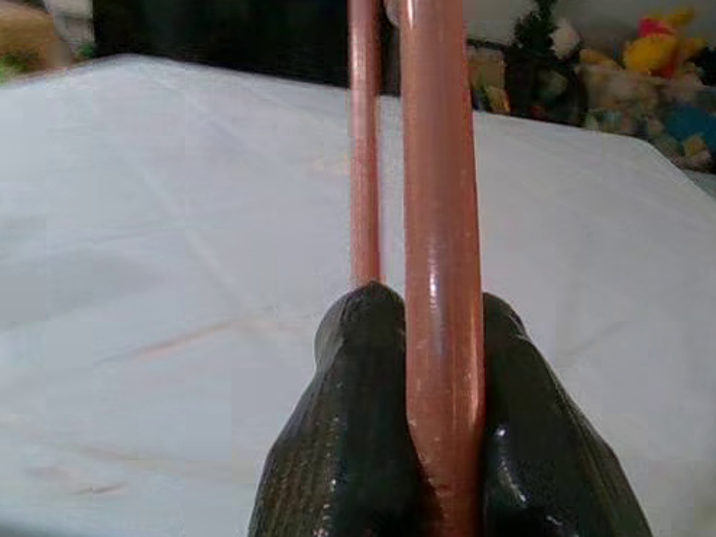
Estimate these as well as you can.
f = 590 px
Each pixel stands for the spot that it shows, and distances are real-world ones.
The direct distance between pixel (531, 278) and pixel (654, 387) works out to 12 centimetres.
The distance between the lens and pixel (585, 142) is 82 centimetres.
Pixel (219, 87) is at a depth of 79 centimetres.
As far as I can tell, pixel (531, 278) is 40 centimetres from the camera.
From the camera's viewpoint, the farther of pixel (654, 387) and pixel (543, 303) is pixel (543, 303).
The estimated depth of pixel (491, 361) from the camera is 7 centimetres.
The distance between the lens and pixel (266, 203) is 44 centimetres.
